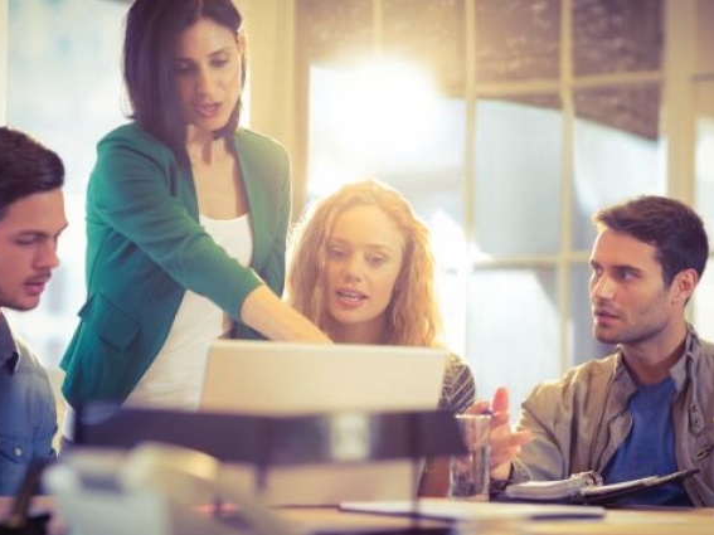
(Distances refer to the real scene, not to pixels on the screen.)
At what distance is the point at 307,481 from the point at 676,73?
2563mm

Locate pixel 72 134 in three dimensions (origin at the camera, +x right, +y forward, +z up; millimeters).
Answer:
(-815, 4012, 382)

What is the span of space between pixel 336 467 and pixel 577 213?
8.03 ft

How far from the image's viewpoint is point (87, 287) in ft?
11.3

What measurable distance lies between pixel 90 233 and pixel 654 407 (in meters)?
1.42

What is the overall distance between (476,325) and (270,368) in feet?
8.54

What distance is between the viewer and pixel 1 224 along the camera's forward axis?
2667 millimetres

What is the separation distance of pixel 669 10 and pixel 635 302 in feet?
4.00

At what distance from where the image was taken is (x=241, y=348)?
1923 mm

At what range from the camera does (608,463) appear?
10.6ft

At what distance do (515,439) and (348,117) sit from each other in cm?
219

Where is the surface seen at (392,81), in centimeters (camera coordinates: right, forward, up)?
(12, 458, 61)

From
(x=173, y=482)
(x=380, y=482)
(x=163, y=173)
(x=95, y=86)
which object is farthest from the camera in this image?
(x=95, y=86)

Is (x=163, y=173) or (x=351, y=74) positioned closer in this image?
(x=163, y=173)

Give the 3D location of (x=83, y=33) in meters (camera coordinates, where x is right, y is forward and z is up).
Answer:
(-0.79, 4.06, 0.68)

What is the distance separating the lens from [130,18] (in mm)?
3483

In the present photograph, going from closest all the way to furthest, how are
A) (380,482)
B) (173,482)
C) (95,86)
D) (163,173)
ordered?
(173,482) < (380,482) < (163,173) < (95,86)

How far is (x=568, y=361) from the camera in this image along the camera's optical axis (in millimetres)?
4360

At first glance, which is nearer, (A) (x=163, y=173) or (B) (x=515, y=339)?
(A) (x=163, y=173)

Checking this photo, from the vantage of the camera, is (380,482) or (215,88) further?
(215,88)

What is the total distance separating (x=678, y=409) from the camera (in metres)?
3.21

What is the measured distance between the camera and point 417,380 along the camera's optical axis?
2.11m

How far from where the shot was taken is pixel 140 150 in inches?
133
